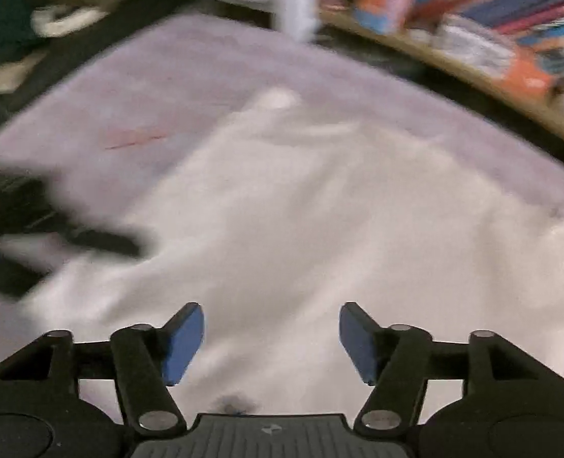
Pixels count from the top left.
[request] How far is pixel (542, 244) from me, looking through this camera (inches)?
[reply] About 10.7 in from the camera.
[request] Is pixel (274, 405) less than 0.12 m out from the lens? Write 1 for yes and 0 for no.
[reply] 0
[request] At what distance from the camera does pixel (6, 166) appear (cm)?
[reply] 31.2 cm, roughly.
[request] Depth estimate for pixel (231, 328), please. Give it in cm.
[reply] Somewhere near 24.3 cm.
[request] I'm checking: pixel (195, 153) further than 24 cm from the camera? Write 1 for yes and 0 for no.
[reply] 1
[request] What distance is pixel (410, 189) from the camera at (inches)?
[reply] The camera is 12.3 in from pixel (410, 189).
